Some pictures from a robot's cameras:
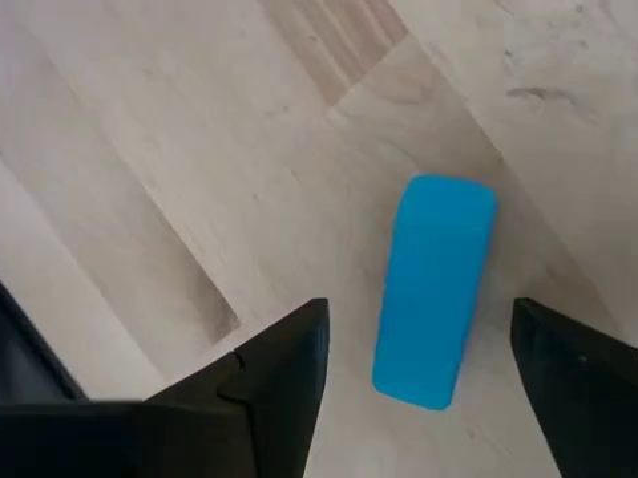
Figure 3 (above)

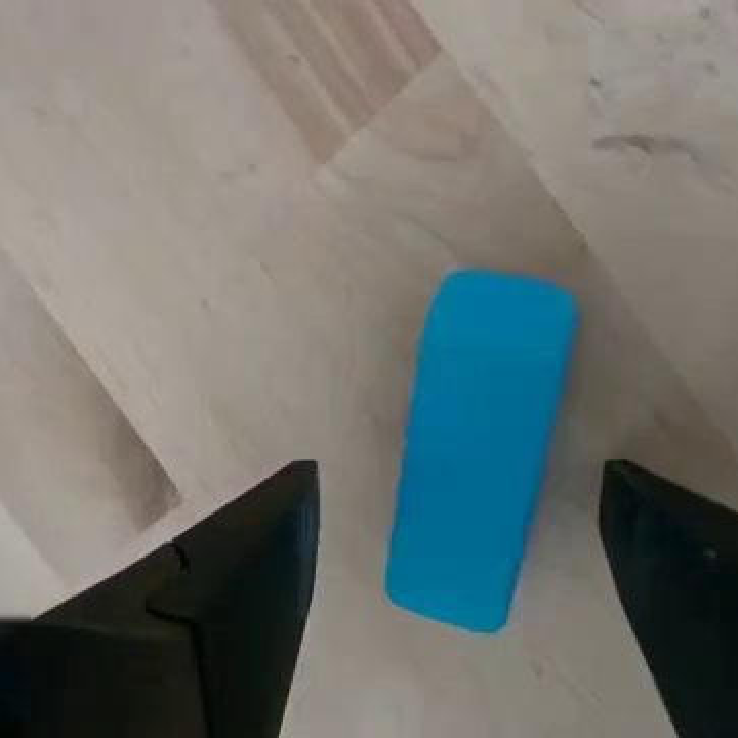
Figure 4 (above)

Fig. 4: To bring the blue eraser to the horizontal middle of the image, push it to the left.
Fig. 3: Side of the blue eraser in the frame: right.
